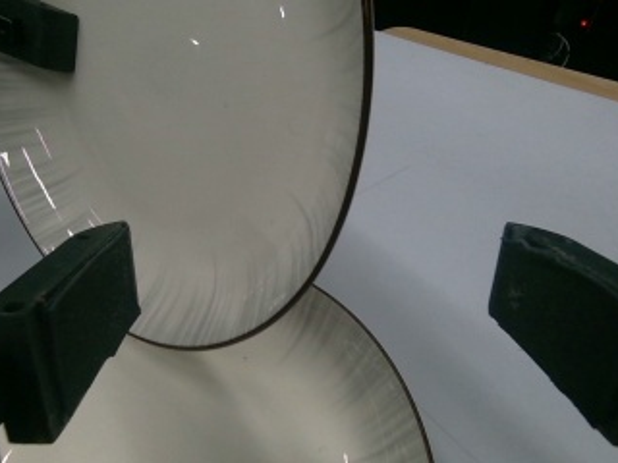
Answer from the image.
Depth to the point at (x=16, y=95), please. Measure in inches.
7 inches.

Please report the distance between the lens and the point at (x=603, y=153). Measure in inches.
13 inches.

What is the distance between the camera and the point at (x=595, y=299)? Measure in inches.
3 inches.

